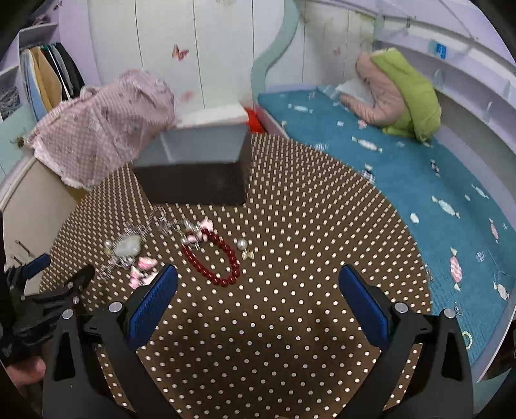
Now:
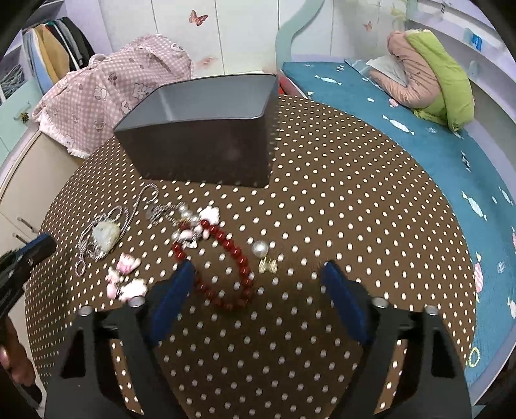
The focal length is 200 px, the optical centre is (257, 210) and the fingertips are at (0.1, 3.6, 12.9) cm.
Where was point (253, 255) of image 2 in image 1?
[238, 249]
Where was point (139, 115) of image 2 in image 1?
[149, 155]
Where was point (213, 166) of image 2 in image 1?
[203, 192]
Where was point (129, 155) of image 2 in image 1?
[140, 186]
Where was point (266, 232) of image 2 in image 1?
[245, 234]
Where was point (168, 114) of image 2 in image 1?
[169, 157]
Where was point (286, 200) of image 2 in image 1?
[258, 213]
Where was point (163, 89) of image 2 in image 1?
[164, 137]
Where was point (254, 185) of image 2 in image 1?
[235, 204]
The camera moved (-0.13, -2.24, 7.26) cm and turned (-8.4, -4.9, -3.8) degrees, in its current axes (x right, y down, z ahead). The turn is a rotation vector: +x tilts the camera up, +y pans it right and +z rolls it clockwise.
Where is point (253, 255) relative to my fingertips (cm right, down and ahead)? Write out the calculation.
Same point in image 1: (238, 249)
Lens distortion: small
Corrected for the turn = (238, 249) rotated by (8.4, 4.9, 3.8) degrees = (254, 218)
Disparity in y = 218 - 255 = -37 px
Pixels from centre = 218 - 210 = 8 px
Depth = (focal length * move down - pixels from centre * move ahead) / disparity = (200 * (-2.24) - 8 * 7.26) / (-37) = (-448 - 58.08) / (-37) = -506.08 / (-37) = 13.7 cm
Right of the camera = (x - centre x) * depth / focal length = (253 - 257) * 13.7 / 200 = -0.3 cm
Down from the camera = (y - centre y) * depth / focal length = (255 - 210) * 13.7 / 200 = 3.1 cm
From the fingertips = (right, down, depth) - fingertips = (-0.3, 3.1, 13.7) - (0.1, 3.6, 12.9) = (-0.4, -0.5, 0.8) cm
Between the fingers? maybe
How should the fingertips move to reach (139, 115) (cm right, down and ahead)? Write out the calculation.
Same point in image 1: (149, 155)
Lens distortion: too large to triangulate
Estimated depth: about 14.9 cm
Right of the camera: about -11.2 cm
Down from the camera: about -9.0 cm
From the fingertips = (right, down, depth) - fingertips = (-11.2, -9.0, 14.9) - (0.1, 3.6, 12.9) = (-11.3, -12.6, 2.0) cm
Between the fingers? no
